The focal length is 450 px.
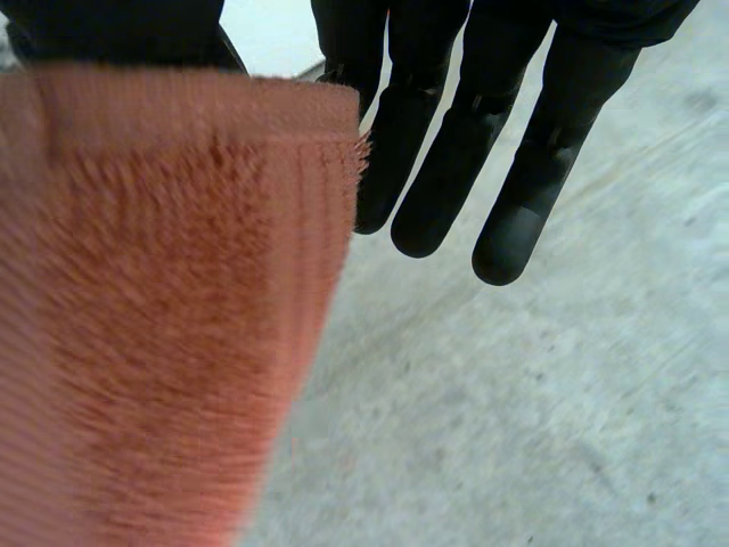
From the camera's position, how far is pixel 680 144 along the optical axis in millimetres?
695

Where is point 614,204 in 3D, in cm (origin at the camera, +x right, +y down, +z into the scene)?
(39.1, -10.0, 68.6)

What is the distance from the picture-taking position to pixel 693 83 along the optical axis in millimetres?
731

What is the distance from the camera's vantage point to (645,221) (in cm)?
66.3

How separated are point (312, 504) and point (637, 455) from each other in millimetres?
432

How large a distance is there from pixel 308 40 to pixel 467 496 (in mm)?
862

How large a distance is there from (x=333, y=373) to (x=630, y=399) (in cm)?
41.2

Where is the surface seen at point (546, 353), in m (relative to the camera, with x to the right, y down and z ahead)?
(0.261, 0.118, 0.629)

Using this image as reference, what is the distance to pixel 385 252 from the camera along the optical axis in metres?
0.756

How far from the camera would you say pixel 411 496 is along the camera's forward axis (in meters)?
0.603

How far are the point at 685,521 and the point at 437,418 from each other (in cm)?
30.3

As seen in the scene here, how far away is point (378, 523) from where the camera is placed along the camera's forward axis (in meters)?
0.600

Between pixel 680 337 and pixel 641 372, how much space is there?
70 mm

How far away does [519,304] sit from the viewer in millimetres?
665

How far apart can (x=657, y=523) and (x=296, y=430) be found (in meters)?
0.476

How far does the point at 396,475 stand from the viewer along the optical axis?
618 mm

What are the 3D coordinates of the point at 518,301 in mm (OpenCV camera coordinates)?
(236, 47, 668)

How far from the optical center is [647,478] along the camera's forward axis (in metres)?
0.543
